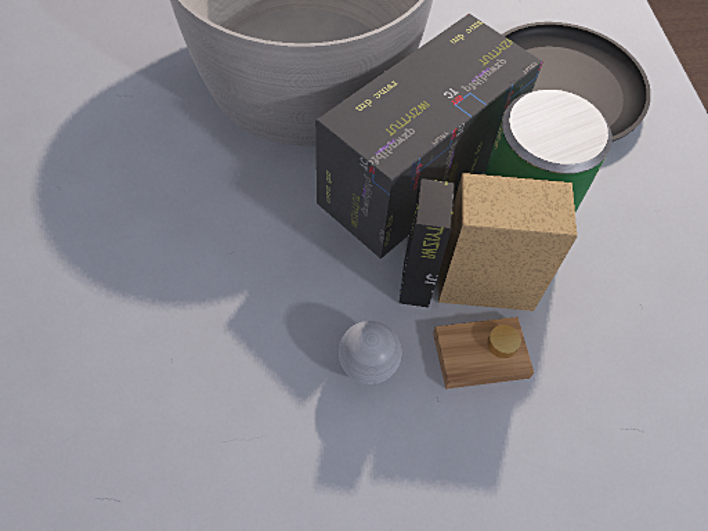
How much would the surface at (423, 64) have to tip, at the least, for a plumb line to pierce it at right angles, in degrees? 0
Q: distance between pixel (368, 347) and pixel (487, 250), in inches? 3.9
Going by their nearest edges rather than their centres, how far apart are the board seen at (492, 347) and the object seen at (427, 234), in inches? 0.8
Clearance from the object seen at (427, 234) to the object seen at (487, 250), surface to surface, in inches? 0.2
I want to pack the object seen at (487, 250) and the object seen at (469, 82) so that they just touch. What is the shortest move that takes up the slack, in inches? 1.1
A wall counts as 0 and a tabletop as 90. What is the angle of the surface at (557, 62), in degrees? 90
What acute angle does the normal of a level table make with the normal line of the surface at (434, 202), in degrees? 0
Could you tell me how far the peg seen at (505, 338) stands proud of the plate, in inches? 0.4
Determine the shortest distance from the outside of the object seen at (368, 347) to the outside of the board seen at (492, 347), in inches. 1.2
